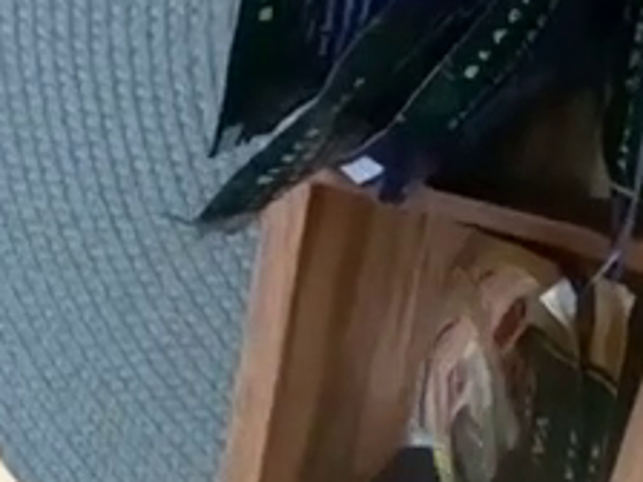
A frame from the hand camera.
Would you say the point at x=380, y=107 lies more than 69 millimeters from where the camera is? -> yep
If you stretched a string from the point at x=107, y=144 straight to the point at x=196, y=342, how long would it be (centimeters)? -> About 5.3 centimeters.
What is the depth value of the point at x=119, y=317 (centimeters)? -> Depth: 24.2 centimeters.
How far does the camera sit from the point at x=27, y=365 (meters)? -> It's 0.256 meters away.
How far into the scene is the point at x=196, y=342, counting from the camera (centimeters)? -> About 23.5 centimeters.
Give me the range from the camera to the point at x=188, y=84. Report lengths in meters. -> Roughly 0.224 meters.
